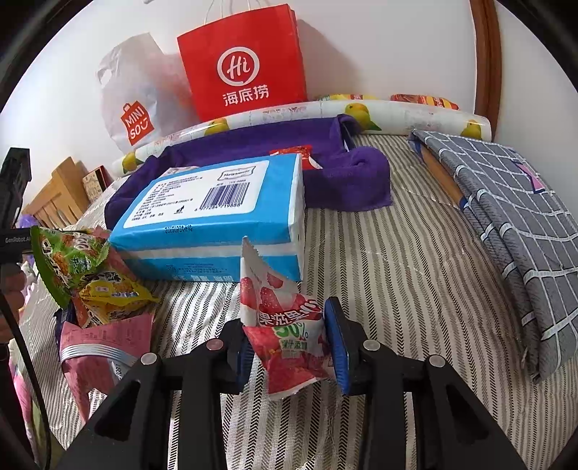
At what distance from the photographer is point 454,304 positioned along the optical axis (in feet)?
0.391

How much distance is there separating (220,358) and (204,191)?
11.2 cm

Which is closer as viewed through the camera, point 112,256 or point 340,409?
point 340,409

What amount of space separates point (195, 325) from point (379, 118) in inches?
15.23

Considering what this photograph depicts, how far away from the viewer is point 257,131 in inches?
13.48

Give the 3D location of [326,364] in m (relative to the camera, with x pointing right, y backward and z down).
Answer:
(0.016, -0.094, 0.056)

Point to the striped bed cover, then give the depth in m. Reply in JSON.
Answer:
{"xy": [397, 289], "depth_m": 0.137}

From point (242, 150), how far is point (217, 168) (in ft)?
0.661

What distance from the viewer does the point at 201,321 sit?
0.450ft

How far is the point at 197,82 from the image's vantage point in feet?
1.072

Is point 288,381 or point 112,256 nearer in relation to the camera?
point 288,381

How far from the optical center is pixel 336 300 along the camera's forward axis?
10.9 cm

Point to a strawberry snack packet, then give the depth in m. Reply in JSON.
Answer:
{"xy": [285, 325], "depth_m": 0.093}

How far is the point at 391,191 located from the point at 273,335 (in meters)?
0.197

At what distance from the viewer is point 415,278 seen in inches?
5.55

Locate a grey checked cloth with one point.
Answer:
(505, 224)

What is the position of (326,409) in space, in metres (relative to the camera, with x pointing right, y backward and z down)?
(0.017, -0.092, 0.085)

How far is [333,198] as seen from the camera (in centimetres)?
19.6

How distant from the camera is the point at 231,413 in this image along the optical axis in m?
0.094

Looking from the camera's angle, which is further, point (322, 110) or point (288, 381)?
point (322, 110)
